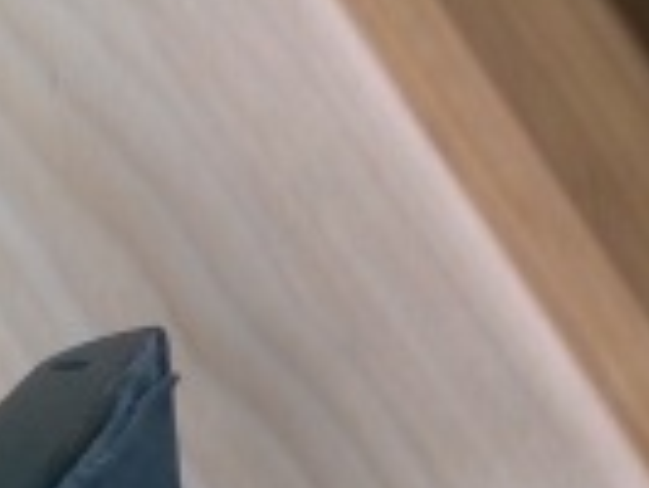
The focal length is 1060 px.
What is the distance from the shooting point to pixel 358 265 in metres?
0.26

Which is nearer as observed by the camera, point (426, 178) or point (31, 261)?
point (31, 261)

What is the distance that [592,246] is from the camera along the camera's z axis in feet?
0.90

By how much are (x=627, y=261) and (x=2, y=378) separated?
0.515 ft

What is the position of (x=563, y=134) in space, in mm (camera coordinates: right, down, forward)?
(66, -30, 286)

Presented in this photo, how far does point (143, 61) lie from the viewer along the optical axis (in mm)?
259

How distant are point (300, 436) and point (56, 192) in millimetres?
76

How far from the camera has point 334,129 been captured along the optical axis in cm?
26.8

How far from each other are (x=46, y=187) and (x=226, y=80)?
0.05 metres

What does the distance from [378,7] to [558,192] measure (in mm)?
68

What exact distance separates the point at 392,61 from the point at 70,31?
7.9 centimetres

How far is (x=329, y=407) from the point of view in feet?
0.79

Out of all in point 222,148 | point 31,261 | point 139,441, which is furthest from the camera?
point 222,148

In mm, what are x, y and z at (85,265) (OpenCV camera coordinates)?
(-51, 5, 238)

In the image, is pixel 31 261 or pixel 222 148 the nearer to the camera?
pixel 31 261

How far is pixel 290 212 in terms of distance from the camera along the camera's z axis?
0.840ft

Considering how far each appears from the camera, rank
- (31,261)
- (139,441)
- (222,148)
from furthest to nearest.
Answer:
(222,148) → (31,261) → (139,441)

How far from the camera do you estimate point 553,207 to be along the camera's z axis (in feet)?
0.91

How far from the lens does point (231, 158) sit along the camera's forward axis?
0.26 meters

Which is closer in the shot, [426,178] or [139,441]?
[139,441]

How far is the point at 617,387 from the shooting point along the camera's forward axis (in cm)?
26.3

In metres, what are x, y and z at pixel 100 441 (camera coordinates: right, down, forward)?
(-0.016, 0.015, 0.080)

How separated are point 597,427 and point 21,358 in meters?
0.14
